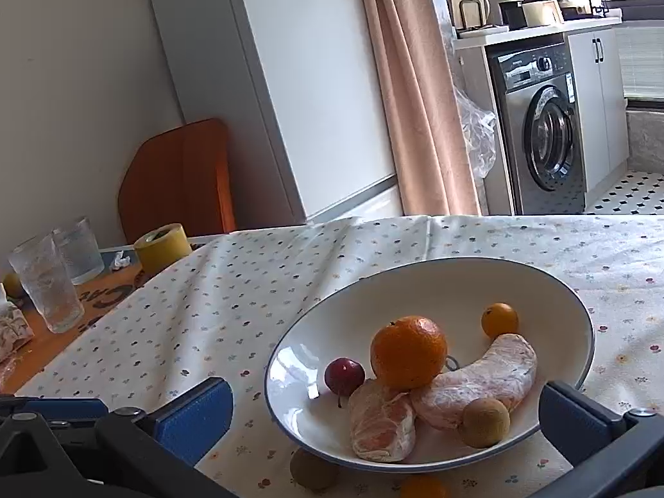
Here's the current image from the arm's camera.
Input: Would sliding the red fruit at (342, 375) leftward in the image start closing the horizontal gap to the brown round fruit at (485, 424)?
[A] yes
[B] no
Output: [B] no
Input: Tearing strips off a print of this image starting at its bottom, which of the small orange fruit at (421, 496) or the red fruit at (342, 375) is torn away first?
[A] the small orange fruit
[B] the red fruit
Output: [A] the small orange fruit
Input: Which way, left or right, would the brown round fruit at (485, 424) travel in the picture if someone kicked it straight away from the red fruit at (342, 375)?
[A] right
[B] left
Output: [A] right
